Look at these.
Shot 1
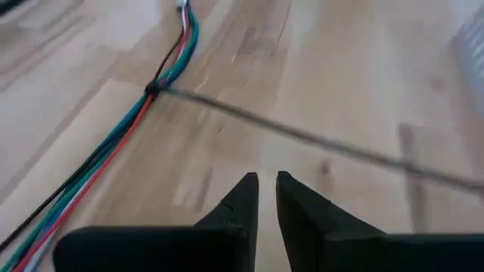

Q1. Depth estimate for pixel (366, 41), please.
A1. The picture puts pixel (366, 41) at a depth of 24.4 cm.

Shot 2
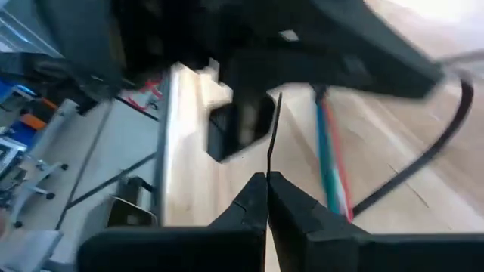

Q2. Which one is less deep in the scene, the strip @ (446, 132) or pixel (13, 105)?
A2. Out of the strip @ (446, 132) and pixel (13, 105), closest to the camera is the strip @ (446, 132).

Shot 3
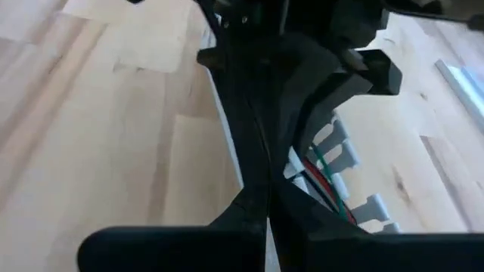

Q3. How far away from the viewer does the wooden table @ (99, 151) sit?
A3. In camera coordinates, the wooden table @ (99, 151) has a depth of 13.0 cm.

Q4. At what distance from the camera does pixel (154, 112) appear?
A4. The picture puts pixel (154, 112) at a depth of 15.3 cm.

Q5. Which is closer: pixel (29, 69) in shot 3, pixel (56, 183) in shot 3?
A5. Of pixel (29, 69) in shot 3 and pixel (56, 183) in shot 3, the camera is closer to pixel (56, 183) in shot 3.

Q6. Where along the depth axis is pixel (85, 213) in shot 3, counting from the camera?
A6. The camera is separated from pixel (85, 213) in shot 3 by 11.3 cm.

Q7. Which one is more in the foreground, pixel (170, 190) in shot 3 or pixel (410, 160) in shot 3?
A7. From the camera's viewpoint, the closer of pixel (170, 190) in shot 3 and pixel (410, 160) in shot 3 is pixel (170, 190) in shot 3.

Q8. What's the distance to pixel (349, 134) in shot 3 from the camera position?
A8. The picture puts pixel (349, 134) in shot 3 at a depth of 19.8 cm.

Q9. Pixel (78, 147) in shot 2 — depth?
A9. The depth of pixel (78, 147) in shot 2 is 264.8 cm.

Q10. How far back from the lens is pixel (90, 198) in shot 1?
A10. Pixel (90, 198) in shot 1 has a depth from the camera of 13.9 cm.

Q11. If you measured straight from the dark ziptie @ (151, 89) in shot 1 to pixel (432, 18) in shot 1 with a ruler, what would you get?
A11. From the dark ziptie @ (151, 89) in shot 1 to pixel (432, 18) in shot 1 it is 31.6 cm.

